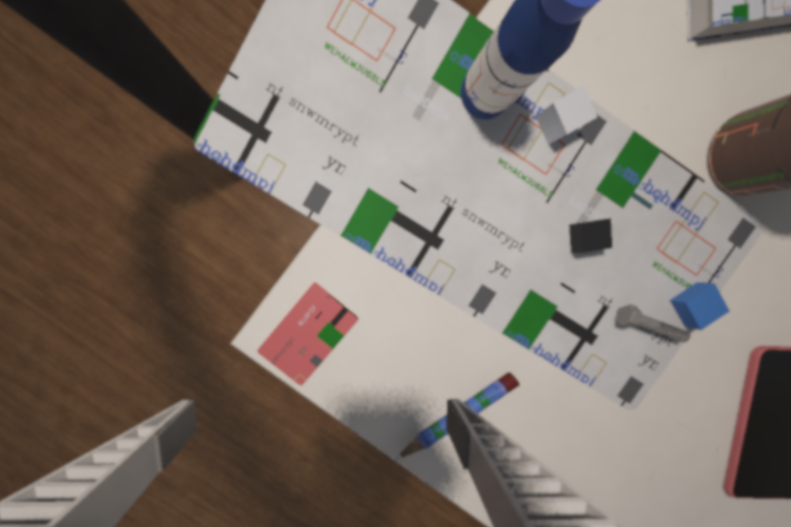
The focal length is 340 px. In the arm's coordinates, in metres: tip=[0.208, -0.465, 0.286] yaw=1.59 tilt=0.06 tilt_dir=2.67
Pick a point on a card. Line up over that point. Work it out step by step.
Card: at (307, 334)
Spot straight below the gripper: (339, 318)
Offset right in the picture ≈ -0.029 m
Offset up in the picture ≈ -0.013 m
Picture right, in the arm's axes = (cos(yaw), sin(yaw)) = (cos(1.59), sin(1.59)) = (-0.019, 1.000)
Picture up, in the arm's axes = (-sin(yaw), cos(yaw)) = (-1.000, -0.019)
Move = offset right × picture right + offset up × picture up = -0.029 × (-0.019, 1.000) + (-0.013) × (-1.000, -0.019) = (0.014, -0.029) m
New position = tip + move = (0.208, -0.465) + (0.014, -0.029) = (0.222, -0.494) m
Length of the move = √(0.014² + (-0.029)²) = 0.032 m
Already lined up (within 0.02 m)? 0.032 ≥ 0.02, so no
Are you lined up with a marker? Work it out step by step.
Marker: at (473, 401)
Spot straight below the gripper: (339, 318)
Offset right in the picture ≈ 0.125 m
Offset up in the picture ≈ -0.078 m
Picture right, in the arm's axes = (cos(yaw), sin(yaw)) = (cos(1.59), sin(1.59)) = (-0.019, 1.000)
Picture up, in the arm's axes = (-sin(yaw), cos(yaw)) = (-1.000, -0.019)
Move = offset right × picture right + offset up × picture up = 0.125 × (-0.019, 1.000) + (-0.078) × (-1.000, -0.019) = (0.076, 0.126) m
New position = tip + move = (0.208, -0.465) + (0.076, 0.126) = (0.284, -0.339) m
Length of the move = √(0.076² + 0.126²) = 0.147 m
Lined up (within 0.02 m)? 0.147 ≥ 0.02, so no
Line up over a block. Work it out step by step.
Block: at (591, 235)
Spot straight below the gripper: (339, 318)
Offset right in the picture ≈ 0.221 m
Offset up in the picture ≈ 0.074 m
Picture right, in the arm's axes = (cos(yaw), sin(yaw)) = (cos(1.59), sin(1.59)) = (-0.019, 1.000)
Picture up, in the arm's axes = (-sin(yaw), cos(yaw)) = (-1.000, -0.019)
Move = offset right × picture right + offset up × picture up = 0.221 × (-0.019, 1.000) + 0.074 × (-1.000, -0.019) = (-0.078, 0.220) m
New position = tip + move = (0.208, -0.465) + (-0.078, 0.220) = (0.130, -0.245) m
Length of the move = √((-0.078)² + 0.220²) = 0.233 m
Already lined up (within 0.02 m)? 0.233 ≥ 0.02, so no
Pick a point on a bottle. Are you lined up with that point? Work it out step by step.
Bottle: at (533, 36)
Spot straight below the gripper: (339, 318)
Offset right in the picture ≈ 0.119 m
Offset up in the picture ≈ 0.183 m
Picture right, in the arm's axes = (cos(yaw), sin(yaw)) = (cos(1.59), sin(1.59)) = (-0.019, 1.000)
Picture up, in the arm's axes = (-sin(yaw), cos(yaw)) = (-1.000, -0.019)
Move = offset right × picture right + offset up × picture up = 0.119 × (-0.019, 1.000) + 0.183 × (-1.000, -0.019) = (-0.185, 0.116) m
New position = tip + move = (0.208, -0.465) + (-0.185, 0.116) = (0.023, -0.349) m
Length of the move = √((-0.185)² + 0.116²) = 0.218 m
Lined up (within 0.02 m)? 0.218 ≥ 0.02, so no
